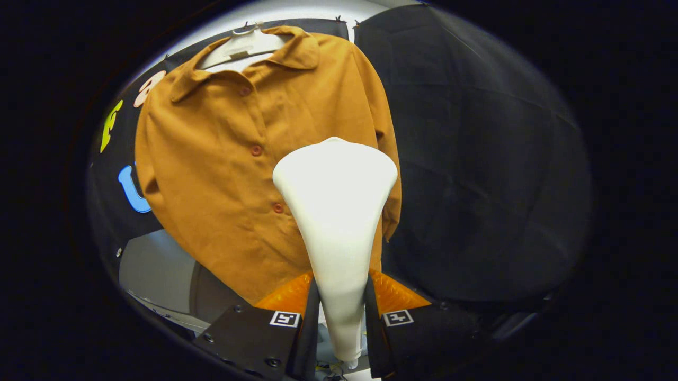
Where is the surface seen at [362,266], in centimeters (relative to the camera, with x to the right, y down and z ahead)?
(1.4, 5.6, 11.2)

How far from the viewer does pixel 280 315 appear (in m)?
0.066

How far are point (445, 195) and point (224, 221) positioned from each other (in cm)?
64.9

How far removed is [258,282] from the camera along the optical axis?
10.37 inches

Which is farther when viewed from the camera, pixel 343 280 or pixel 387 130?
pixel 387 130

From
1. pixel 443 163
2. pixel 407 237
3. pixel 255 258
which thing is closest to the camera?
pixel 255 258

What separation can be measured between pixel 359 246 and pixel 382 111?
254 mm

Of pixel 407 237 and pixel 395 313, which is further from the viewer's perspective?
pixel 407 237

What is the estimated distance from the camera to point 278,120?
0.199 meters

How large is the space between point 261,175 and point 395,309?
228mm

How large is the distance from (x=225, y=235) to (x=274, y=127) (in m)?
0.200

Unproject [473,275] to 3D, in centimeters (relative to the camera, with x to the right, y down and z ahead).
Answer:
(54.1, 37.1, 48.6)

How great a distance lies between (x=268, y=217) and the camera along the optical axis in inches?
9.63

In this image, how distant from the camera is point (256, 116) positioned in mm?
183

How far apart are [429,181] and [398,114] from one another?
341 mm

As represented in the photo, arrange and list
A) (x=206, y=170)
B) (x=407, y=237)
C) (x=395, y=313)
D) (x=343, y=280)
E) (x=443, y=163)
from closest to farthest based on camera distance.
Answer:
(x=395, y=313)
(x=343, y=280)
(x=206, y=170)
(x=443, y=163)
(x=407, y=237)

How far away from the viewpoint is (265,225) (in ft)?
0.807

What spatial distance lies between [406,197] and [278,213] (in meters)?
0.581

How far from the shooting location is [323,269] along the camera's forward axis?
0.109 m

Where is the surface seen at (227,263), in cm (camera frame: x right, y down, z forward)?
(-19.9, 13.1, 23.1)

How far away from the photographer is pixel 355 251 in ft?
0.362

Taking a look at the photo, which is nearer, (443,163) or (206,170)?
(206,170)

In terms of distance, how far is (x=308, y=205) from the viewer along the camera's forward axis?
0.111 meters
